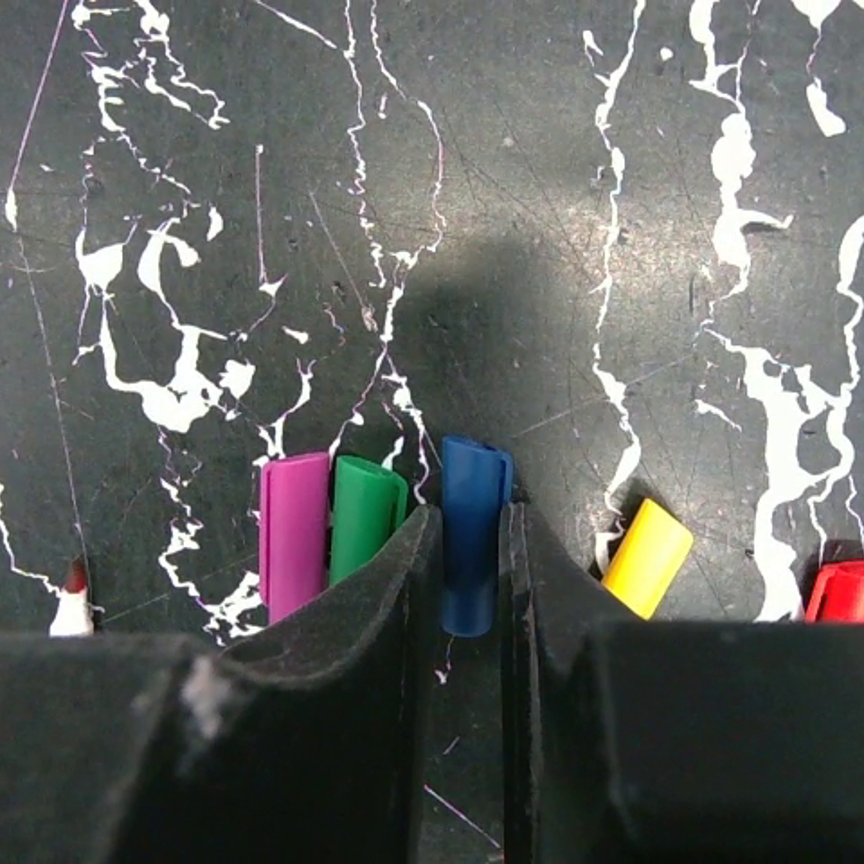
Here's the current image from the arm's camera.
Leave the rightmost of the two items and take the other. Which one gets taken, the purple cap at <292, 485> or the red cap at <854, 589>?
the purple cap
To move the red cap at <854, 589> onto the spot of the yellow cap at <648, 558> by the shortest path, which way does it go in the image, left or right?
left
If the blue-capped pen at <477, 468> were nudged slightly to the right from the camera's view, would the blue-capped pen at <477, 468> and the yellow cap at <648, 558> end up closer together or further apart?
closer together
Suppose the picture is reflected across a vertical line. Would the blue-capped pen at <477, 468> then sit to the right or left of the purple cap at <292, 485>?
left
